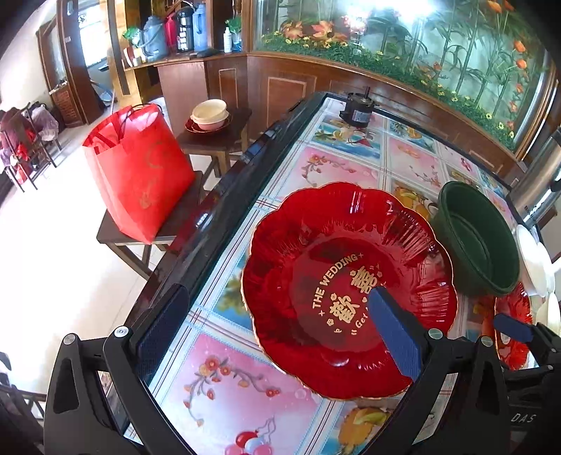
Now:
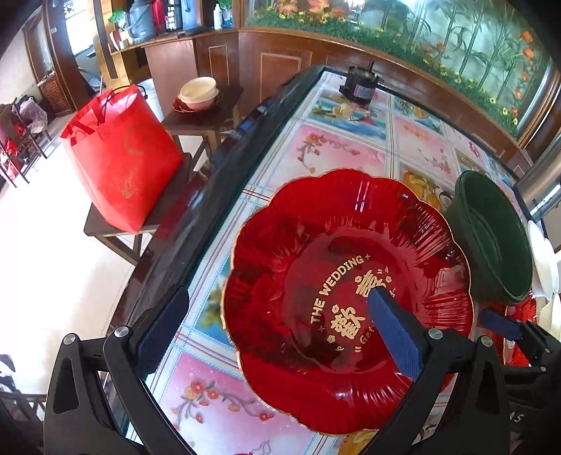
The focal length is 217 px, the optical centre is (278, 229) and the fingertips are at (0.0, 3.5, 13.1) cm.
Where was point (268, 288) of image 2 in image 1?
[277, 279]
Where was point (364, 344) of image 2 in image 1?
[359, 328]
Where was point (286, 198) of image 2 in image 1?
[293, 204]
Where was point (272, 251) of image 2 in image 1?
[281, 247]
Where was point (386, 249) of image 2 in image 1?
[378, 249]
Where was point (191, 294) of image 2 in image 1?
[210, 284]
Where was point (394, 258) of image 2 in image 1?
[385, 257]
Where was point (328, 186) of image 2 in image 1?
[327, 196]
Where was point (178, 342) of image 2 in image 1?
[197, 324]
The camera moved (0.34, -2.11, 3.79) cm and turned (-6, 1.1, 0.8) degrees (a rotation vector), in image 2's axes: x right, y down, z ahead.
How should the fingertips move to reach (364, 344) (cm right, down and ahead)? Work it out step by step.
Match in image 1: (359, 328)
Lens distortion: too large to triangulate
Depth by eye ≈ 14.4 cm
Right of the camera ≈ 6.8 cm
Down from the camera ≈ 9.1 cm
Offset = (right, down, depth) - fingertips = (6.8, 9.1, 14.4) - (0.0, 3.5, 13.1) = (6.8, 5.6, 1.3) cm
Would closing now pinch that exact spot? no
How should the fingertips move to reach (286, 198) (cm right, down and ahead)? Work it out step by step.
Match in image 1: (293, 204)
Lens distortion: small
Corrected for the turn = (293, 204) rotated by (6, -1.1, -0.8) degrees = (289, 180)
Parallax in y = 180 - 198 = -18 px
Pixels from centre = 180 - 229 = -49 px
Depth = (focal length · move down - pixels from centre · move ahead) / parallax = (217 · (-2.11) - (-49) · 3.79) / (-18) = (-457.87 - (-185.71)) / (-18) = -272.16 / (-18) = 15.1 cm
Right of the camera = (x - centre x) · depth / focal length = (286 - 278) · 15.1 / 217 = 0.6 cm
Down from the camera = (y - centre y) · depth / focal length = (198 - 229) · 15.1 / 217 = -2.2 cm
Offset = (right, down, depth) - fingertips = (0.6, -2.2, 15.1) - (0.0, 3.5, 13.1) = (0.6, -5.7, 2.0) cm
Would closing now pinch that exact spot? no
